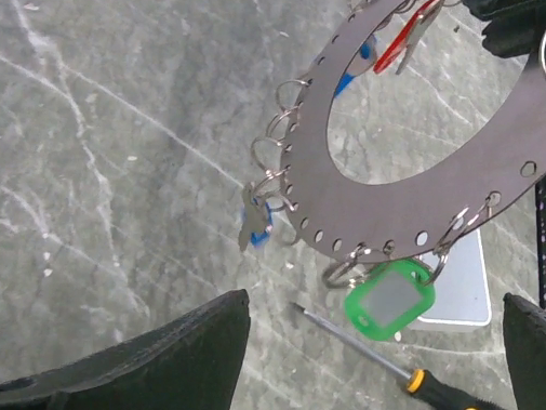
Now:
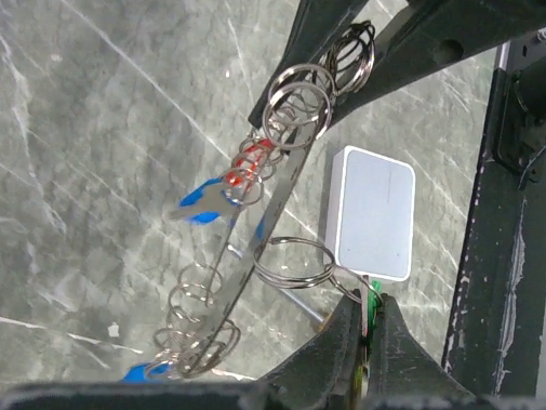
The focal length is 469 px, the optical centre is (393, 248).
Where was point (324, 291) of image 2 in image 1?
[407, 347]
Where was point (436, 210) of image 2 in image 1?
[504, 251]
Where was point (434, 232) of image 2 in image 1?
[506, 273]
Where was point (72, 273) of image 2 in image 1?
hidden
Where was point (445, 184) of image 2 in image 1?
[508, 225]
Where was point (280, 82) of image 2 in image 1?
moved
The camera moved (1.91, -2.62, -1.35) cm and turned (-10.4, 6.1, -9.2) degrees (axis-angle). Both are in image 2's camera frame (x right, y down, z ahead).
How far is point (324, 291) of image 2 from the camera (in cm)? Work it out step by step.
Match in image 1: (407, 347)
Lens distortion: small
Without the rotation = (407, 347) rotated by (10.4, -6.1, 9.2) degrees = (348, 258)
Disparity in y = 258 - 291 = -33 px
Pixels from centre = 258 - 248 = 10 px
Depth = (focal length · move down - pixels from centre · move ahead) / disparity = (469 · (-2.62) - 10 · (-1.35)) / (-33) = (-1228.78 - (-13.5)) / (-33) = -1215.28 / (-33) = 36.8 cm
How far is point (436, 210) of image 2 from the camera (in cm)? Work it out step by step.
Match in image 1: (504, 251)
Lens distortion: small
Without the rotation = (504, 251) rotated by (10.4, -6.1, 9.2) degrees = (458, 180)
Disparity in y = 180 - 210 = -30 px
Pixels from centre = 180 - 248 = -68 px
Depth = (focal length · move down - pixels from centre · move ahead) / disparity = (469 · (-2.62) - (-68) · (-1.35)) / (-30) = (-1228.78 - 91.8) / (-30) = -1320.58 / (-30) = 44.0 cm
